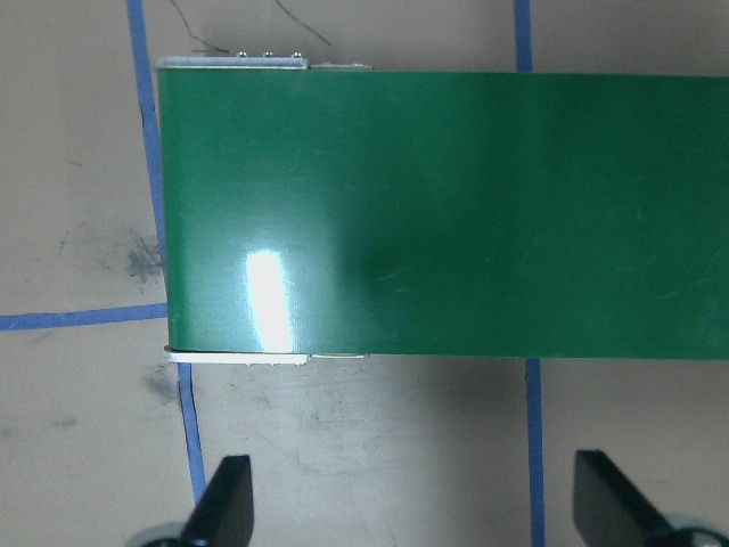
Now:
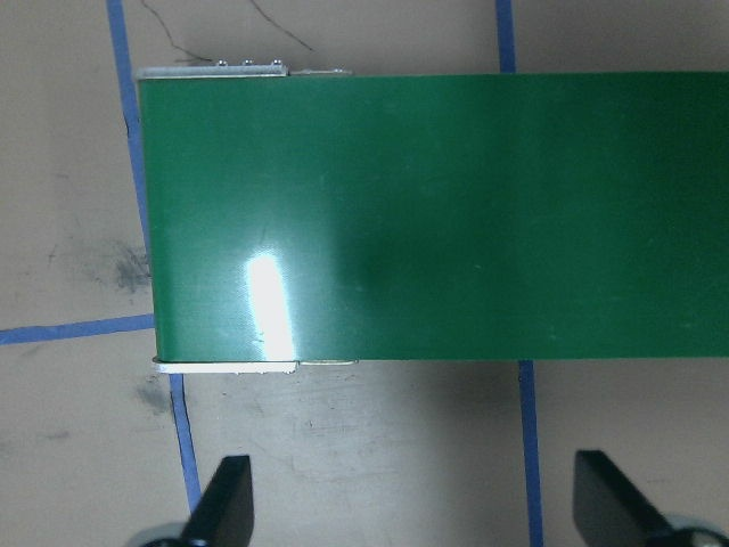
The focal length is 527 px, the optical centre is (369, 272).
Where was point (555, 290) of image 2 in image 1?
[567, 289]
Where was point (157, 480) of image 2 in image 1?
[163, 469]
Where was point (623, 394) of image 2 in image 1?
[628, 395]
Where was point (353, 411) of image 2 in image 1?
[360, 406]
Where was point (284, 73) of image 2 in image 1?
[304, 66]
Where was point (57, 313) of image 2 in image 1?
[67, 301]
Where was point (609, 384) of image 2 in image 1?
[615, 385]
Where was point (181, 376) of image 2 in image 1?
[189, 366]
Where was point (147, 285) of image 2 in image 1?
[158, 274]
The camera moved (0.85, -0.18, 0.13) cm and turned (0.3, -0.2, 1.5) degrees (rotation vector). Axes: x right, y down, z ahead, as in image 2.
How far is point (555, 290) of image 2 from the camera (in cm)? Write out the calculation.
Same point in image 1: (567, 289)
Lens distortion: small
With the camera's turn undone = (567, 289) rotated by (-0.3, 0.2, -1.5) degrees = (570, 287)
Disparity in x = 570 − 555 = 15 px
Pixels from centre = 570 − 369 = 201 px
Depth = (focal length × move right − pixels from centre × move ahead) ÷ disparity = (527 × 0.85 − 201 × 0.13) ÷ 15 = (447.95 − 26.13) ÷ 15 = 421.82 ÷ 15 = 28.1 cm
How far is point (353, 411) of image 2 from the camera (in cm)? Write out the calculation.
Same point in image 1: (360, 406)
Lens distortion: small
With the camera's turn undone = (360, 406) rotated by (-0.3, 0.2, -1.5) degrees = (365, 409)
Disparity in x = 365 − 353 = 12 px
Pixels from centre = 365 − 369 = -4 px
Depth = (focal length × move right − pixels from centre × move ahead) ÷ disparity = (527 × 0.85 − (-4) × 0.13) ÷ 12 = (447.95 − (-0.52)) ÷ 12 = 448.47 ÷ 12 = 37.4 cm
